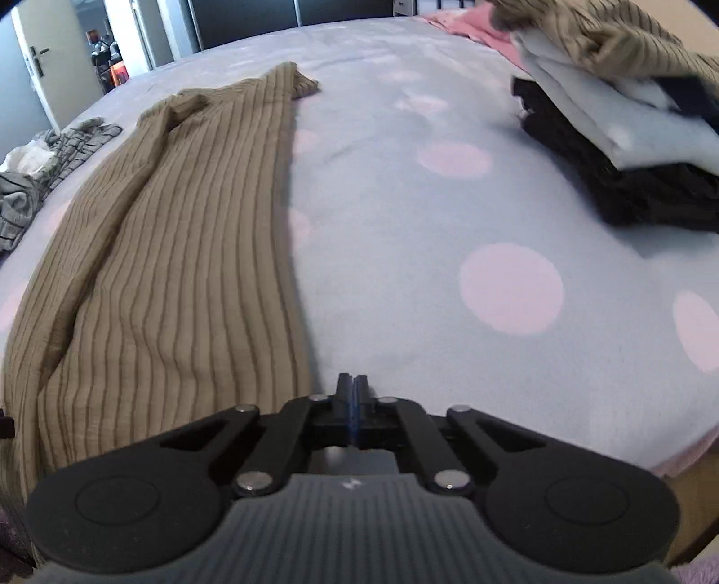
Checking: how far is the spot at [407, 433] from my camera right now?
7.8 cm
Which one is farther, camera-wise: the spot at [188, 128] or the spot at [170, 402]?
the spot at [188, 128]
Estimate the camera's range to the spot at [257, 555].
3.8 cm
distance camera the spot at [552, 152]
29.8 cm
